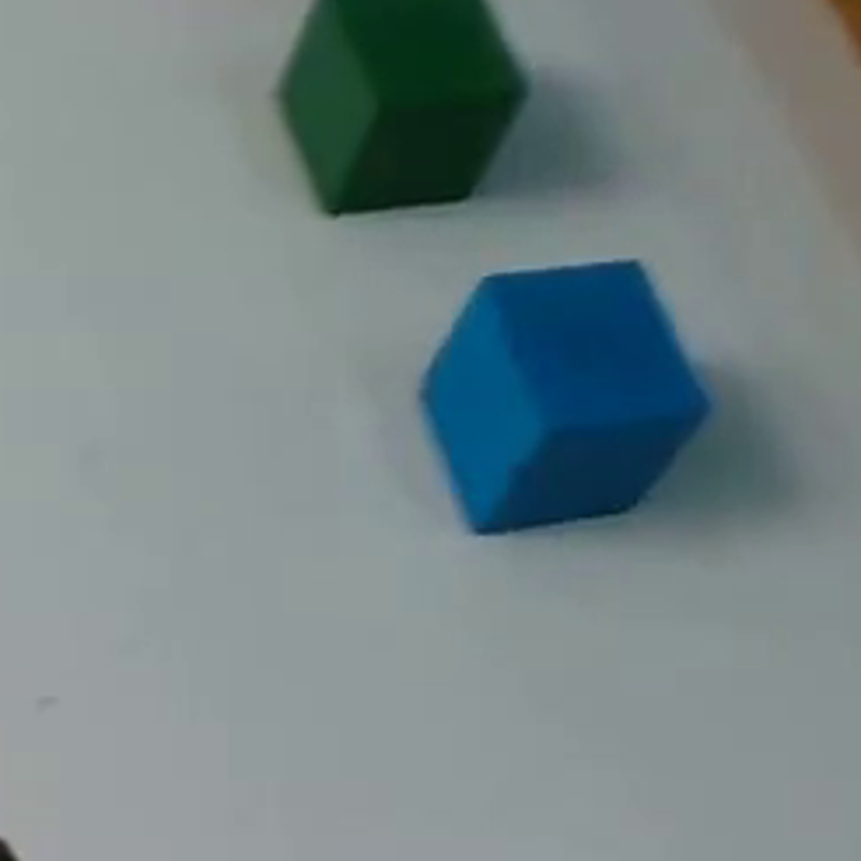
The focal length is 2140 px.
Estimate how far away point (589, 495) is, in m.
0.57
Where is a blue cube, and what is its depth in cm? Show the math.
Position in the image: (561, 386)
Edges: (439, 437), (682, 348)
Apparent size = √((682 - 439)² + (437 - 348)²) = 259 px
Real size ≈ 6.8 cm
Depth = focal length × real size / apparent size = 2140 × 6.8 / 259 = 56.2 cm
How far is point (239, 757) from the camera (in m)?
0.52
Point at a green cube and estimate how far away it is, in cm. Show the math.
Position in the image: (400, 89)
Edges: (281, 99), (524, 75)
Apparent size = √((524 - 281)² + (99 - 75)²) = 244 px
Real size ≈ 7.5 cm
Depth = focal length × real size / apparent size = 2140 × 7.5 / 244 = 65.8 cm
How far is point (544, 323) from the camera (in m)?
0.56
